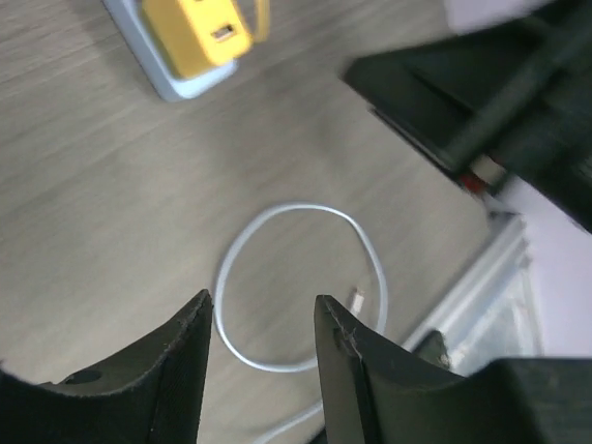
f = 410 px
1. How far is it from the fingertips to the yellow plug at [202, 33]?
~11.8 cm
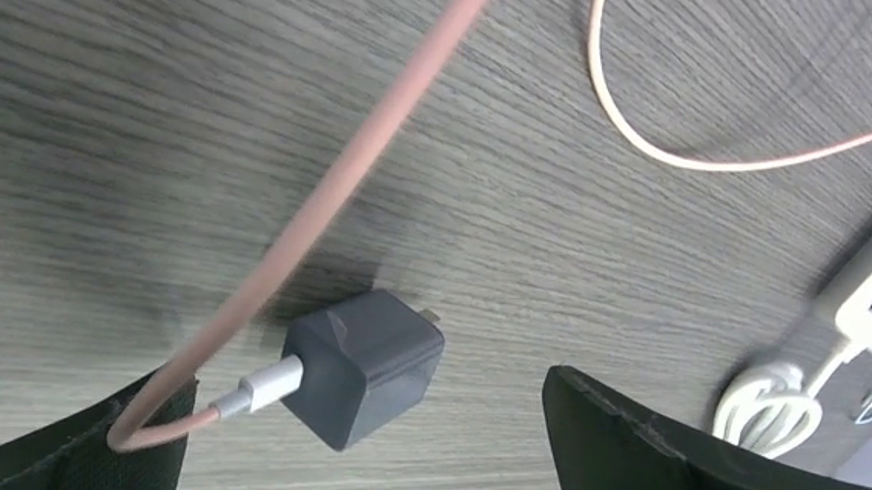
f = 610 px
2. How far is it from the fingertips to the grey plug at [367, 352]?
~0.5 cm
